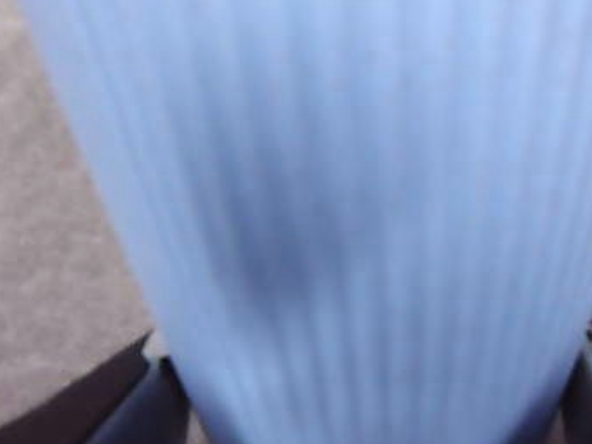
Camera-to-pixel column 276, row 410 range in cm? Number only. 9.3
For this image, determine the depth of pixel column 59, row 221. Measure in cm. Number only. 18.7
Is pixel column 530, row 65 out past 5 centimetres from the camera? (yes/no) yes
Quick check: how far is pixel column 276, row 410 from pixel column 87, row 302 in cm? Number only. 9.0
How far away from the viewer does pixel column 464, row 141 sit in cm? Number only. 6.4
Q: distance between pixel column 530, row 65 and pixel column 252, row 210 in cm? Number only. 2.7
